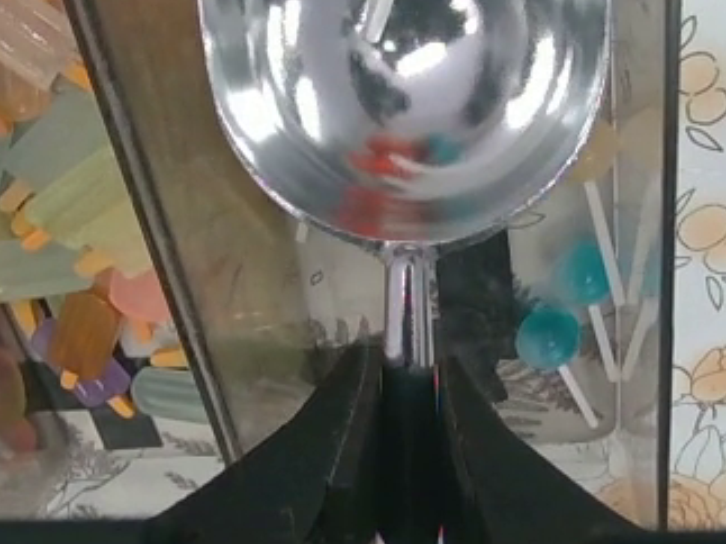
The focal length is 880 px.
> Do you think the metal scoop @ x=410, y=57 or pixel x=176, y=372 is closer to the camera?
The metal scoop @ x=410, y=57, I think.
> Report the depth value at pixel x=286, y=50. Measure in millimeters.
It's about 132 mm away.
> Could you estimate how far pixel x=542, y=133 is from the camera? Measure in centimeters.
It's roughly 13.0 cm from the lens.
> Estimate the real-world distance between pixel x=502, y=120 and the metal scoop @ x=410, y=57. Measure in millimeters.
Looks like 17 mm.
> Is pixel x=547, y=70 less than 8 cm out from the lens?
no
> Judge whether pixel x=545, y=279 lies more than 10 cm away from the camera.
yes
